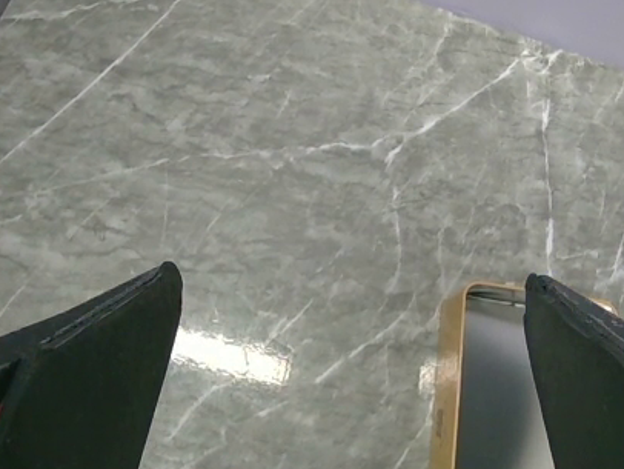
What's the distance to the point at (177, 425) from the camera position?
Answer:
The point at (177, 425) sits about 41.1 cm away.
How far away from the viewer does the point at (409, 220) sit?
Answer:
Roughly 46.4 cm from the viewpoint.
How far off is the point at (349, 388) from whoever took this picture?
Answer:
Somewhere near 42.5 cm.
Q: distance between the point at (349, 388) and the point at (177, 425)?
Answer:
11.7 cm or so.
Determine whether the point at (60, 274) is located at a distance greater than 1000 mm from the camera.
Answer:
No
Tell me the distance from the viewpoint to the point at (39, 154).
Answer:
Roughly 45.5 cm from the viewpoint.
